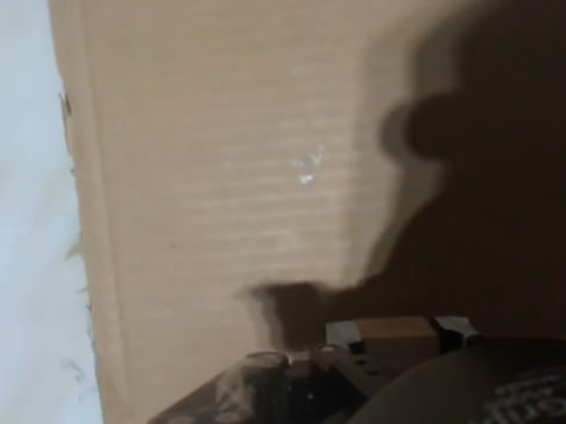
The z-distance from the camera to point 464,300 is twenty-three centimetres.
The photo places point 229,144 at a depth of twenty-four centimetres.
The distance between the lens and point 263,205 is twenty-four centimetres.
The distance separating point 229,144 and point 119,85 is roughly five centimetres.
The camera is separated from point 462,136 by twenty-three centimetres.
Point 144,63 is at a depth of twenty-four centimetres.
